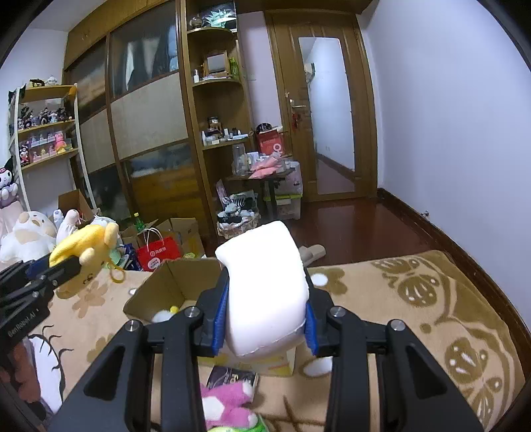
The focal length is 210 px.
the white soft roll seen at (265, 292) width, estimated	3.8 cm
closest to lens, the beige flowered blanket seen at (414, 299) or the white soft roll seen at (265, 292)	the white soft roll
